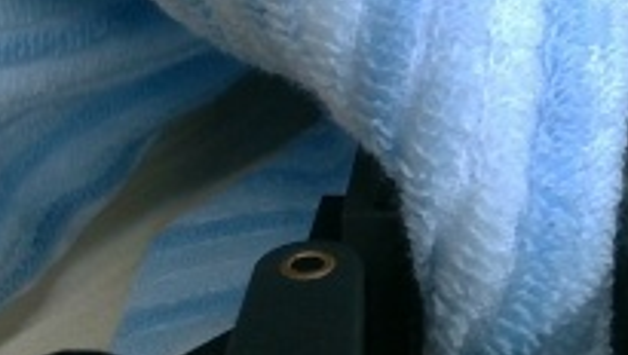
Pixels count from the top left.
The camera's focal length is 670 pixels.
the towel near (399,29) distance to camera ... 3.0 inches
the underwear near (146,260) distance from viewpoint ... Not visible
